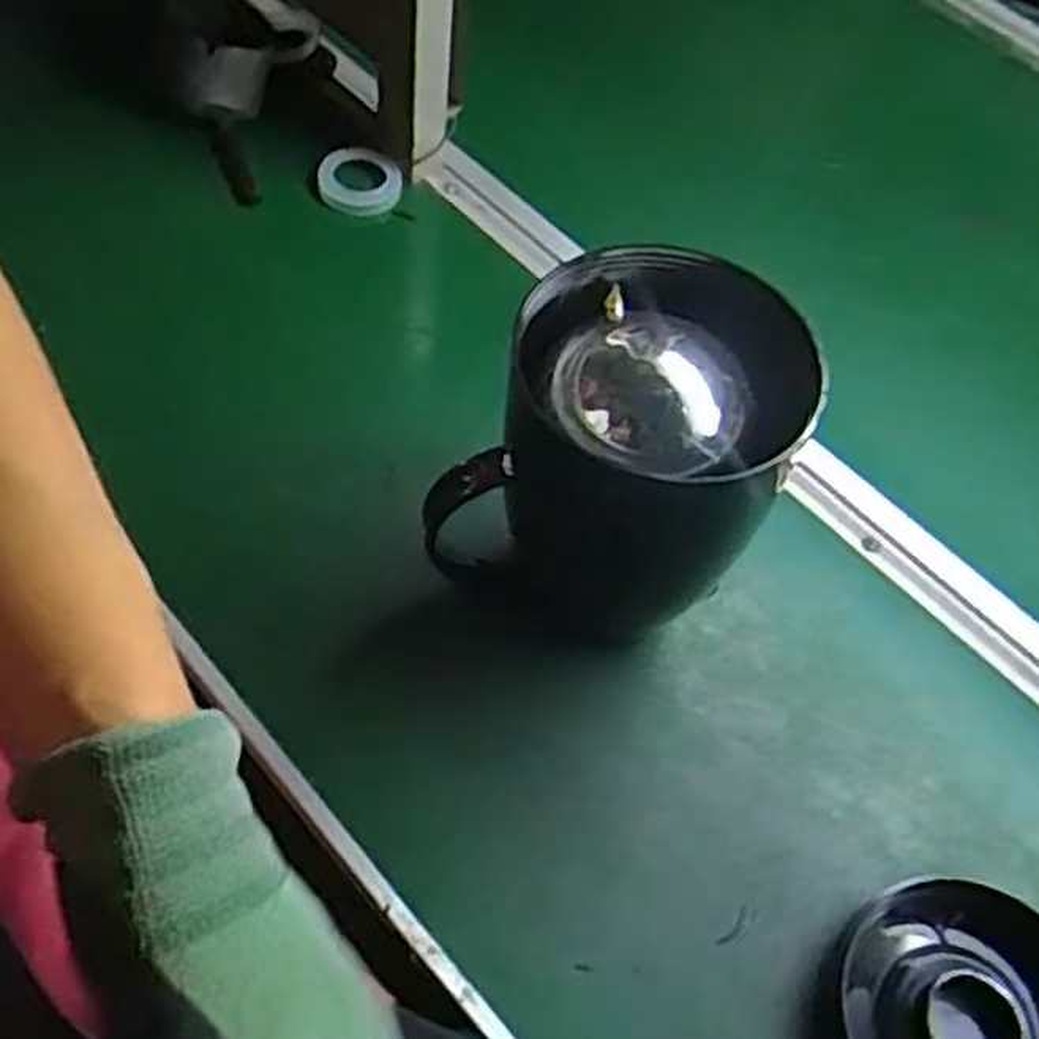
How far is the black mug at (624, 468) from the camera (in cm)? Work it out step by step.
Edges: (725, 259), (546, 615)
True size ≈ 18.7 cm
Apparent size = sqrt((725 - 546)^2 + (615 - 259)^2) = 398 px
Focal length ≈ 1080 px
Depth = focal length * true size / apparent size = 1080 * 18.7 / 398 = 50.7 cm
